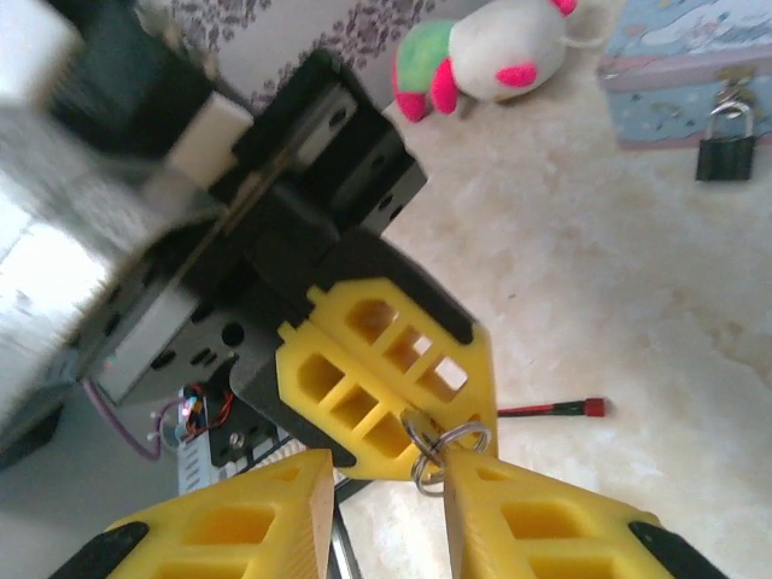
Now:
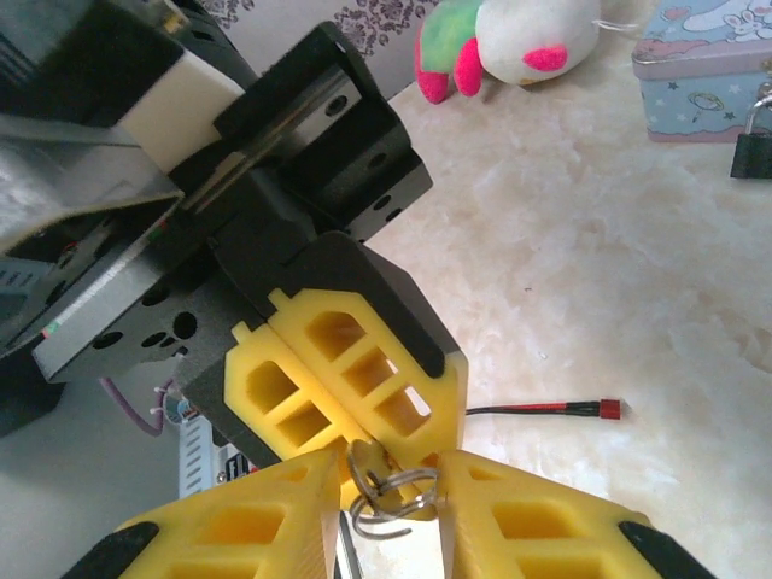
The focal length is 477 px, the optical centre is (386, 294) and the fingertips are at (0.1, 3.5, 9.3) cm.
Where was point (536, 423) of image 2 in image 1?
[525, 425]
